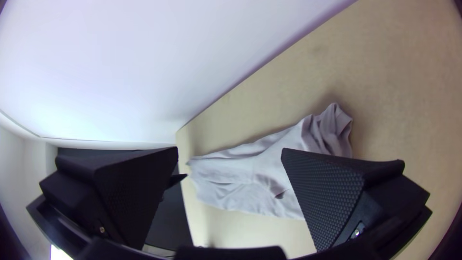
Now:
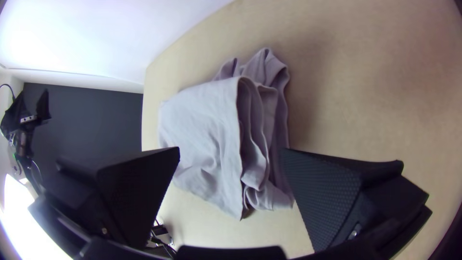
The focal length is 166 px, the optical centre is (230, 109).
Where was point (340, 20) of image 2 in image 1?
[274, 112]
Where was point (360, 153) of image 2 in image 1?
hidden
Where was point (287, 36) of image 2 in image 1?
[253, 123]
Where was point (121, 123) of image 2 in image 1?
hidden
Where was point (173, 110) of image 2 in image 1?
[205, 168]
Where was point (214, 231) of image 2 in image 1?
[241, 235]
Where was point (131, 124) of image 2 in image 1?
hidden
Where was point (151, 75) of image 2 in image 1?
[181, 139]
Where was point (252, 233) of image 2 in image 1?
[260, 229]
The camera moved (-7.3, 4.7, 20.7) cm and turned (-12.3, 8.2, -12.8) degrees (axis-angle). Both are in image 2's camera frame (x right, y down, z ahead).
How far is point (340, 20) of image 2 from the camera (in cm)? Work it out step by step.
Same point in image 1: (274, 112)
Lens distortion: too large to triangulate
Depth: about 13.2 cm
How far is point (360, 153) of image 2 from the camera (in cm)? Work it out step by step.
Same point in image 1: hidden, so can't triangulate
Depth: about 11.7 cm
